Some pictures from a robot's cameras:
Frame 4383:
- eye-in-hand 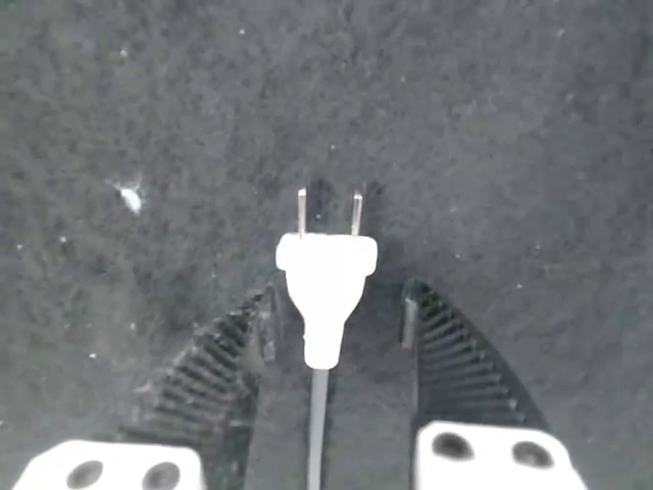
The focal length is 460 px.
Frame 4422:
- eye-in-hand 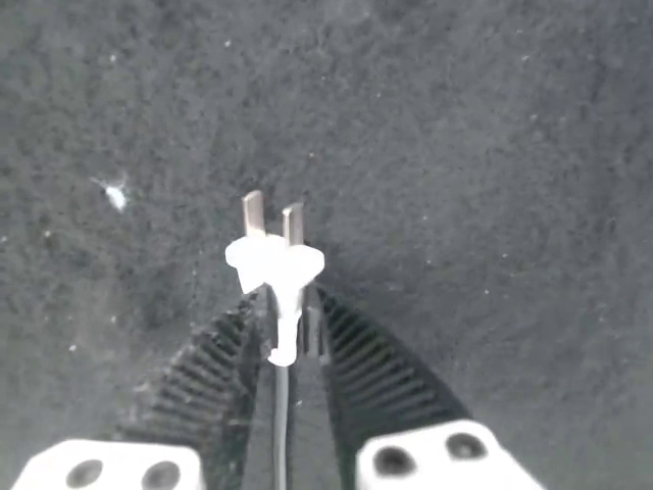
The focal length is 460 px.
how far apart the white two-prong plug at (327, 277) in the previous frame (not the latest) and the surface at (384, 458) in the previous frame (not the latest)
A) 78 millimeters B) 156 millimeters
A
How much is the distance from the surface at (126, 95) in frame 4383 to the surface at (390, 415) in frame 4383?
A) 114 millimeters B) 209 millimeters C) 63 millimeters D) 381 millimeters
A
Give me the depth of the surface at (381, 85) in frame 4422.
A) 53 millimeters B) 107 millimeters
B
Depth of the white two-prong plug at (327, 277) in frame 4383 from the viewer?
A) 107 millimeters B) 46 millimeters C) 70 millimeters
A
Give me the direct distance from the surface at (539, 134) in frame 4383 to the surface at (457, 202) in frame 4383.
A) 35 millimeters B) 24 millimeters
B
